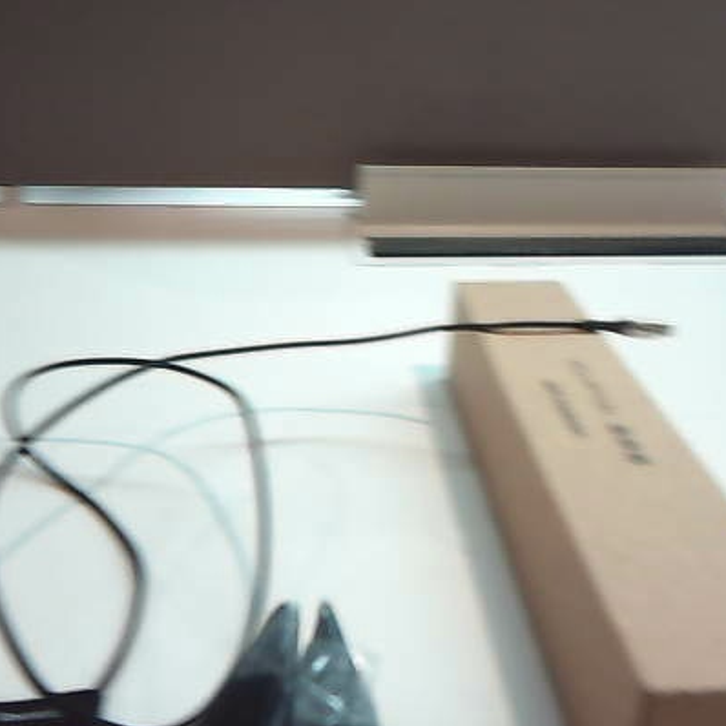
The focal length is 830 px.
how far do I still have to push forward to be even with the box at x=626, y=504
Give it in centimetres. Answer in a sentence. Moving straight along its axis, the tool tip reaches the level of the box at x=626, y=504 after 16.3cm.
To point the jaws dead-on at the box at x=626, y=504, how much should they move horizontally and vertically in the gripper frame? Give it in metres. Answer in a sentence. In the tool frame, pointing the fingers straight at the box at x=626, y=504 calls for a shift of 0.094m to the right and 0.129m down.
